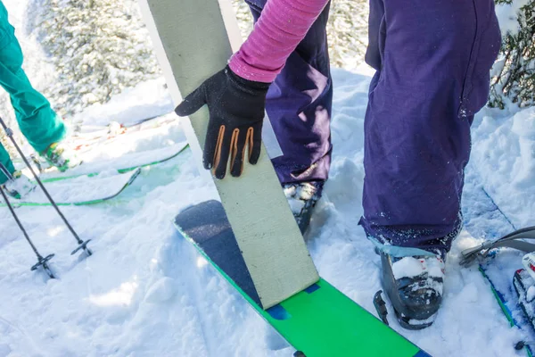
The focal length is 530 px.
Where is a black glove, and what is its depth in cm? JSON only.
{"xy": [229, 120], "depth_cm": 101.5}
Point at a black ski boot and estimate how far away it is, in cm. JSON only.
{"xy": [414, 287], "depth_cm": 106.6}
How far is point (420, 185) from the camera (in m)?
1.041
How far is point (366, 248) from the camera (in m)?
1.235
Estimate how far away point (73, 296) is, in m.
1.263
